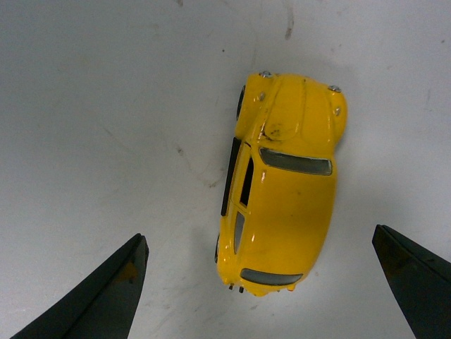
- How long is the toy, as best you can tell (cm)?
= 8.8
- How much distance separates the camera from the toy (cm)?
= 9.8
